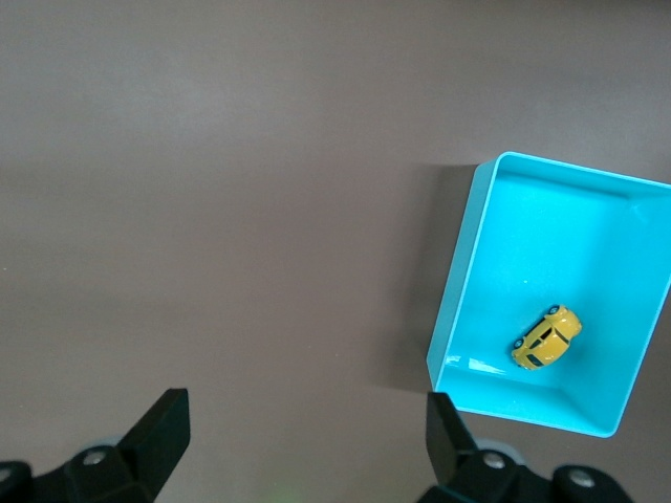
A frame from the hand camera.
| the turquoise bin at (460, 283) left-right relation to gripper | Right. |
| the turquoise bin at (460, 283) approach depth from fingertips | 323 millimeters. |
